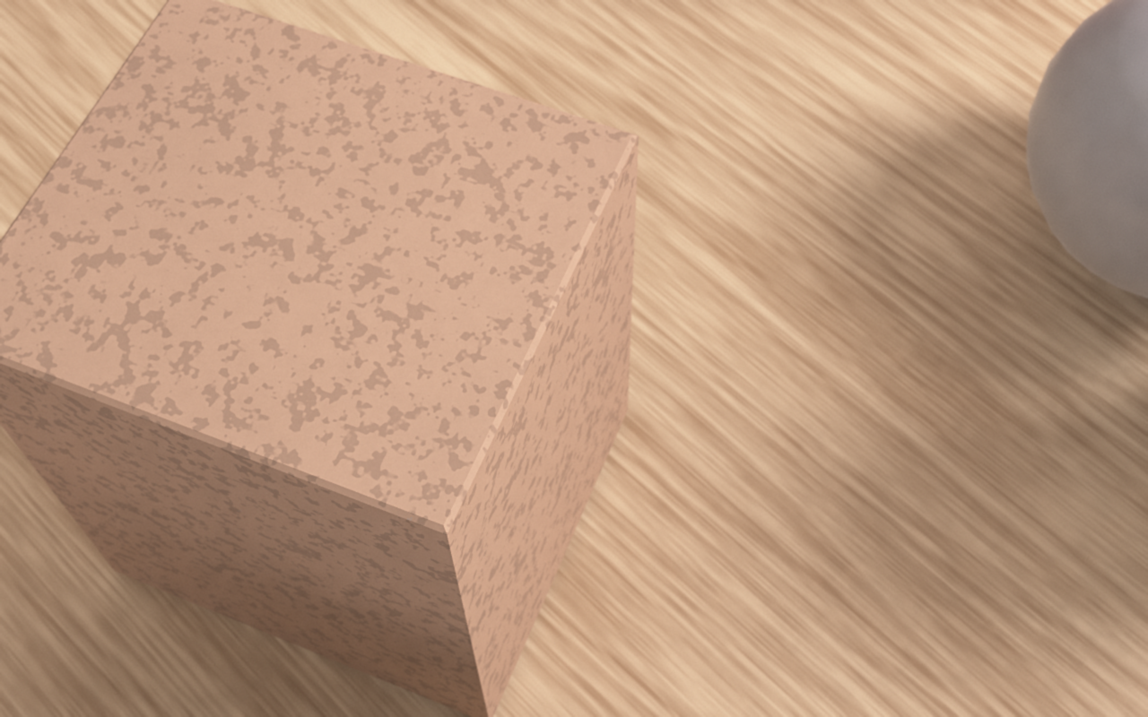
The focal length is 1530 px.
checking depth order, the spot at x=483, y=59 or the spot at x=470, y=120 nearer the camera?
Answer: That would be the spot at x=470, y=120.
checking depth order, the spot at x=45, y=448 or the spot at x=1074, y=305 nearer the camera?
Answer: It's the spot at x=45, y=448.
Please estimate how far the spot at x=483, y=59 lies from the spot at x=470, y=120. (in centimeters)
Answer: roughly 13.4 centimetres
Estimate the camera's range to the spot at x=128, y=377. (in centimeters)
Answer: About 21.6 centimetres from the camera.
Tell me the distance from the camera to the spot at x=315, y=630. (in centimeters)
Answer: Roughly 28.0 centimetres.
Please verify whether the lens is less than 50 centimetres from the spot at x=334, y=85.
Answer: yes
What's the length of the vector from the spot at x=1074, y=305 to the spot at x=334, y=85? (in centimeters)
Answer: Roughly 17.5 centimetres.
